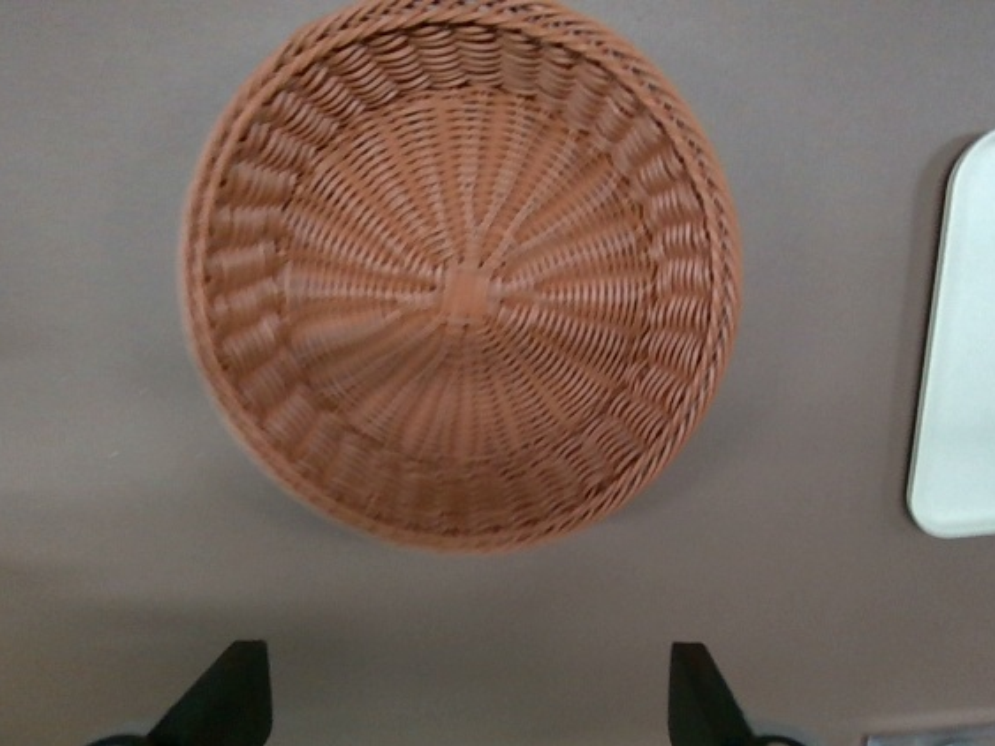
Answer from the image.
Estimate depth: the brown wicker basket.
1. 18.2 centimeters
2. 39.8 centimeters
2.
